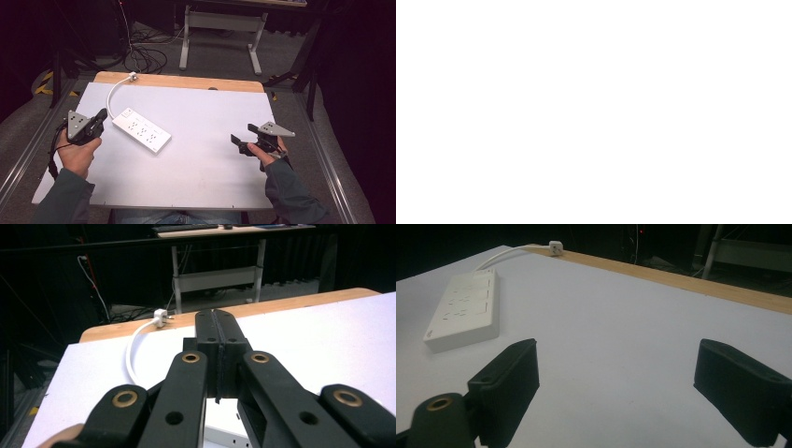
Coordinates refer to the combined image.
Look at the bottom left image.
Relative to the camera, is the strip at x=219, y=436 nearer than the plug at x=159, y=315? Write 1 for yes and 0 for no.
1
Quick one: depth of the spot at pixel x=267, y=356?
roughly 7.9 cm
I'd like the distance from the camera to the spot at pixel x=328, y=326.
roughly 39.9 cm
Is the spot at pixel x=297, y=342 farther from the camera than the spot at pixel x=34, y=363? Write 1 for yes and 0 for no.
0
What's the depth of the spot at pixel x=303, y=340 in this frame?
roughly 36.5 cm
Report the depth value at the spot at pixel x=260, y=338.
roughly 37.6 cm
